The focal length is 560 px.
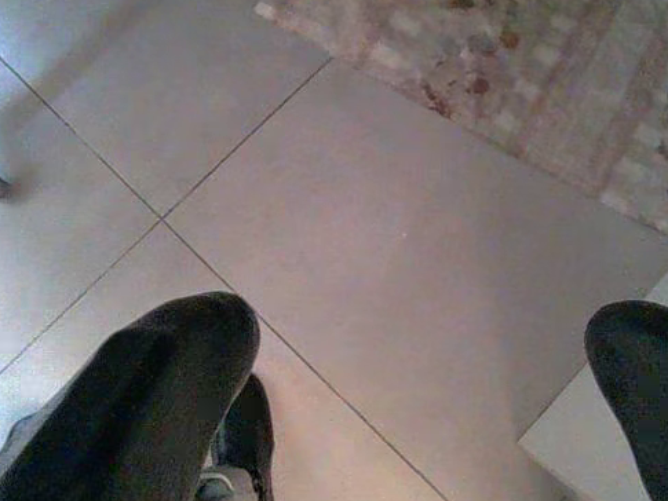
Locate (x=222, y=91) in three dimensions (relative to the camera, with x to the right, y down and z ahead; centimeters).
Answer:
(-13.3, -19.1, 67.8)

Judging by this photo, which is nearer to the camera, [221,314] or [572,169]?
[221,314]

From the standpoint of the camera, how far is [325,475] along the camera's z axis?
629 mm

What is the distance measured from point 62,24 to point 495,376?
66.7 centimetres

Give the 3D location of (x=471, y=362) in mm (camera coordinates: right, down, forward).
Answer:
(163, 133, 642)

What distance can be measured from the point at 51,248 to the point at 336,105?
0.375m

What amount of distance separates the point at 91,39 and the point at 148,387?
726 mm

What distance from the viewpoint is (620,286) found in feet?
2.141

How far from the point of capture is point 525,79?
67.1cm

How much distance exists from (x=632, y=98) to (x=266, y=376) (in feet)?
1.851

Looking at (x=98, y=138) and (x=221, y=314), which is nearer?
(x=221, y=314)

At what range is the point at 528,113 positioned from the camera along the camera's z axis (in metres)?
0.668

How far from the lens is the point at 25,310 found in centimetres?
65.9

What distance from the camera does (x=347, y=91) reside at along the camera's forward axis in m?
0.677

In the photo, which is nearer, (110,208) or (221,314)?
(221,314)

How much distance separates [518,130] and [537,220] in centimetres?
11.4

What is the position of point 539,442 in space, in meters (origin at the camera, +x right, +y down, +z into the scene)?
(0.229, 0.215, 0.597)

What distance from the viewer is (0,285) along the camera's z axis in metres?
0.663

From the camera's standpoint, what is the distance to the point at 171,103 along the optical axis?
0.678 meters

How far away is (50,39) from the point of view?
0.687 metres

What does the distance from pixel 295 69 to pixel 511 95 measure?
267 millimetres
